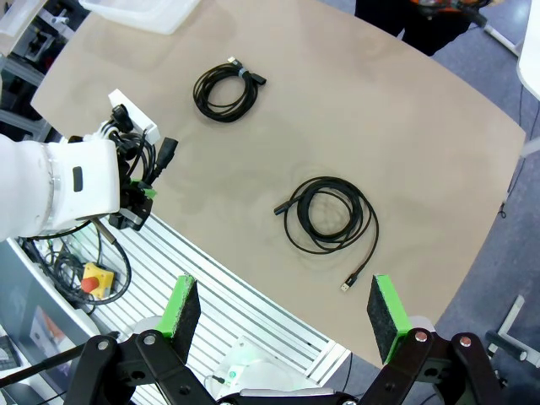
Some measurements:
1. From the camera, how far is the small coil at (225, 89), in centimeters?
about 59.6 centimeters
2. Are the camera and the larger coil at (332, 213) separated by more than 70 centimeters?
no
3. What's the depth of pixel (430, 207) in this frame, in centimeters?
about 52.3 centimeters
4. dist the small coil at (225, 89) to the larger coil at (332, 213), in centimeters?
about 32.9 centimeters
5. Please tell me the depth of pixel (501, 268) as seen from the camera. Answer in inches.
about 50.2 inches
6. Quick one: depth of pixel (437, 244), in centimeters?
about 51.6 centimeters
